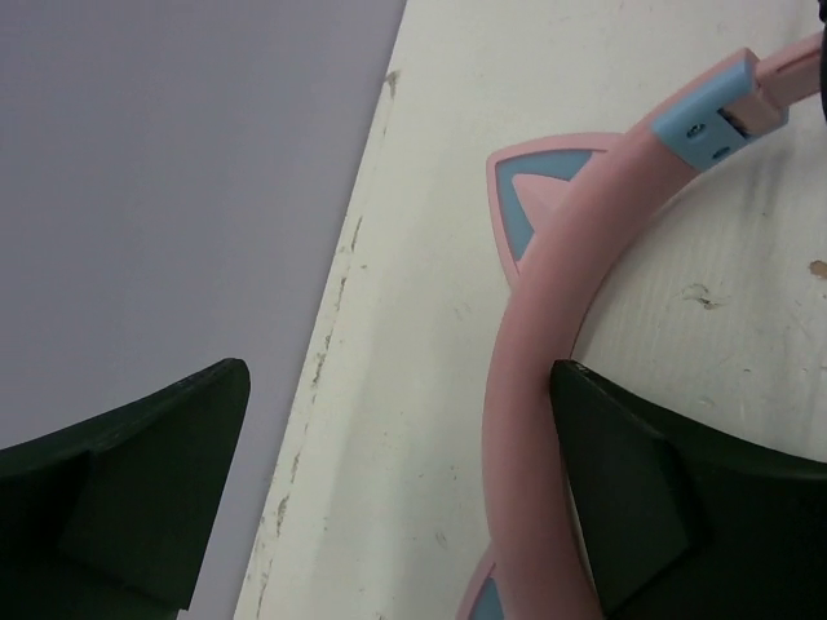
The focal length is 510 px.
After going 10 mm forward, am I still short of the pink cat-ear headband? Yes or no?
yes

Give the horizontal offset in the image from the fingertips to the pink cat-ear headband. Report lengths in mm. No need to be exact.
right 50

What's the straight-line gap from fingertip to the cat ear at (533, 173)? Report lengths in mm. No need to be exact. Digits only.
74

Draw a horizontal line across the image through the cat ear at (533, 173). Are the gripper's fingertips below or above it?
below

